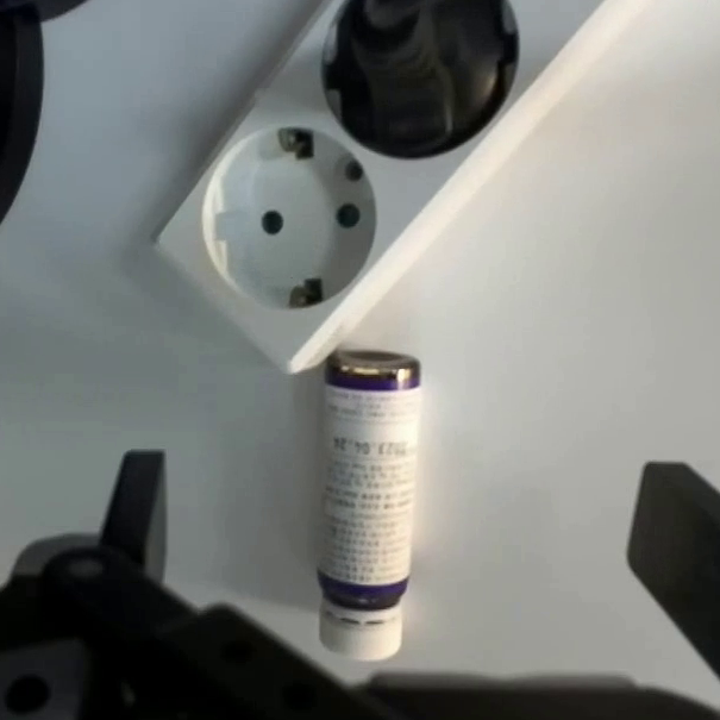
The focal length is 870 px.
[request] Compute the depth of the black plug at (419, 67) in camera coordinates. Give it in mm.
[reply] 150 millimetres
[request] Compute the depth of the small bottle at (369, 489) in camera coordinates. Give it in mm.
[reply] 214 millimetres
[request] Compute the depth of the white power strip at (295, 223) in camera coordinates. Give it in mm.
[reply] 207 millimetres
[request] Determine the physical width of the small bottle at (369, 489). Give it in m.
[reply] 0.023 metres
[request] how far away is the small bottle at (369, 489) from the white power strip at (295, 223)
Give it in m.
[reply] 0.067 metres
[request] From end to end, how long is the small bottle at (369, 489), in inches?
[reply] 3.1 inches
